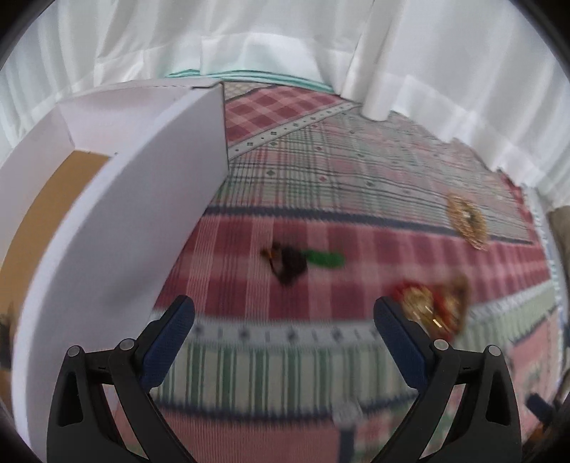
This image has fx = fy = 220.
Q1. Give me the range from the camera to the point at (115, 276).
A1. That's 9.0 cm.

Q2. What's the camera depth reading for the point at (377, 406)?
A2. Approximately 11.5 cm.

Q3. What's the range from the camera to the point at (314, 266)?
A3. About 16.7 cm from the camera.

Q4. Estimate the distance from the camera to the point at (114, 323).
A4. The point at (114, 323) sits about 9.3 cm away.

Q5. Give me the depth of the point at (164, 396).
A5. It's about 10.5 cm away.

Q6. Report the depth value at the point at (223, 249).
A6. Roughly 16.7 cm from the viewpoint.

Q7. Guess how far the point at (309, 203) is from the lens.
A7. Around 19.7 cm.

